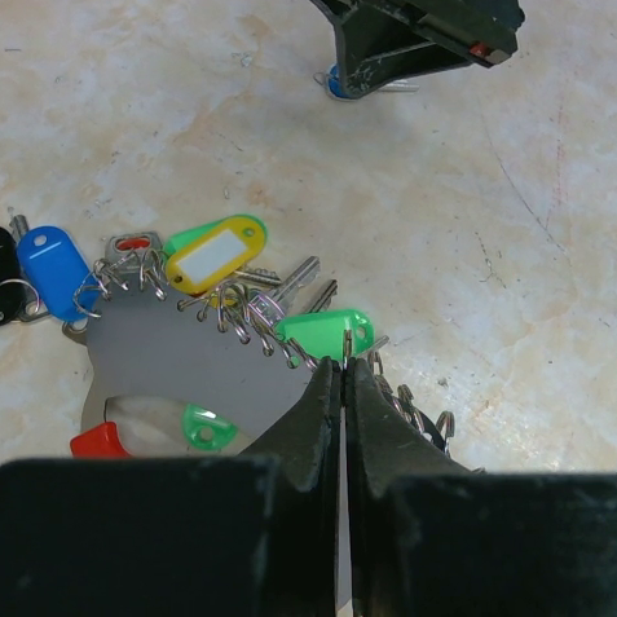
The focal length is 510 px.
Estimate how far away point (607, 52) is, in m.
0.32
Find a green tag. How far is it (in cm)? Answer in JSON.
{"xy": [317, 331], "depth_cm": 21.7}
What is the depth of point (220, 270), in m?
0.22
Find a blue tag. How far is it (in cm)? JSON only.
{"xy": [56, 268], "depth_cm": 21.4}
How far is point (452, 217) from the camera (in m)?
0.26
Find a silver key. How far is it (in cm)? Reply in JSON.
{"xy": [320, 303], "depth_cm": 22.9}
